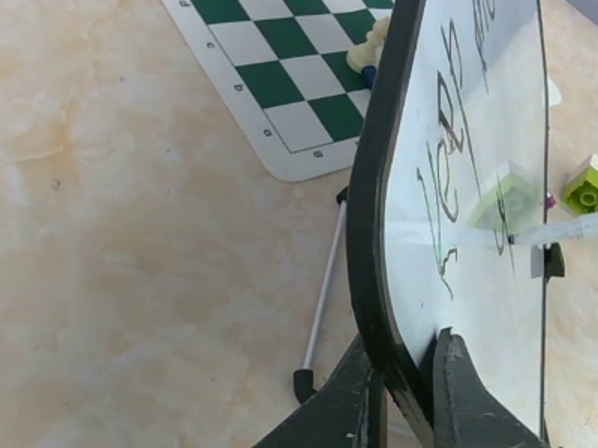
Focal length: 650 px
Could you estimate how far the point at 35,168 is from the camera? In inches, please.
14.1 in.
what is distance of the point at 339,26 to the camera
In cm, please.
51.8 cm.
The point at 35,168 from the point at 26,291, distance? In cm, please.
7.0 cm.
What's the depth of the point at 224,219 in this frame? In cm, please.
38.4 cm.
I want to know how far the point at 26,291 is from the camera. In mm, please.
323 mm.
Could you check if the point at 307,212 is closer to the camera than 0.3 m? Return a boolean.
False
